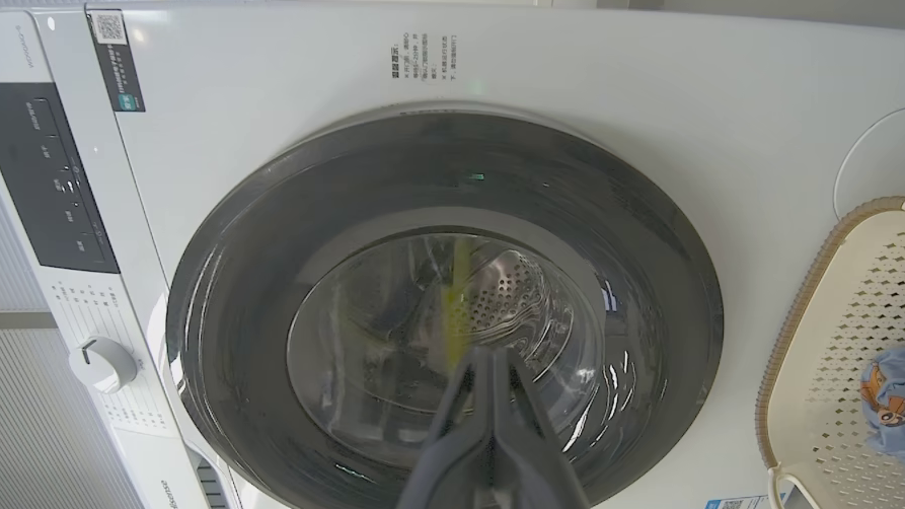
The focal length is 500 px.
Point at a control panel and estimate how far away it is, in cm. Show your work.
Location: (43, 179)
Edges: (10, 82), (75, 270)
Apparent size = sqrt((75 - 10)**2 + (270 - 82)**2) = 199 px
Real size ~ 14.7 cm
Distance from the camera = focal length * real size / apparent size = 500 * 14.7 / 199 = 36.9 cm
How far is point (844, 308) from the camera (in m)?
0.443
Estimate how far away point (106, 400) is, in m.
0.481
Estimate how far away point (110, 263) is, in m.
0.408
